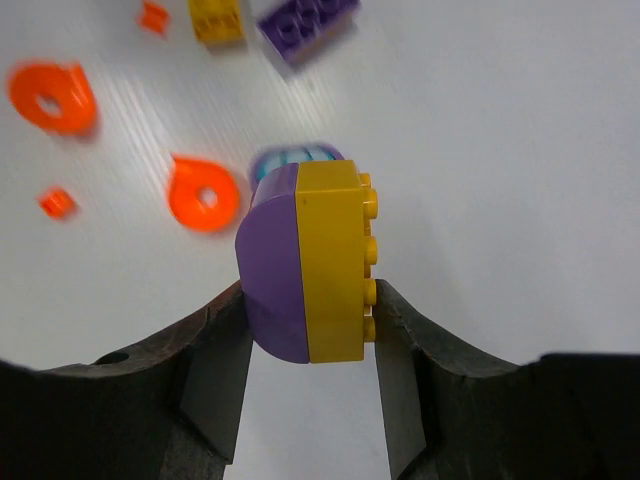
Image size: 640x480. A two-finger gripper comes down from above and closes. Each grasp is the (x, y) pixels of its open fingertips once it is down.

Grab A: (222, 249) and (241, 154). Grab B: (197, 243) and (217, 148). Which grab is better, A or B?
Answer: B

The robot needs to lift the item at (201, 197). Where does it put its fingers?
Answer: [[205, 245], [208, 143]]

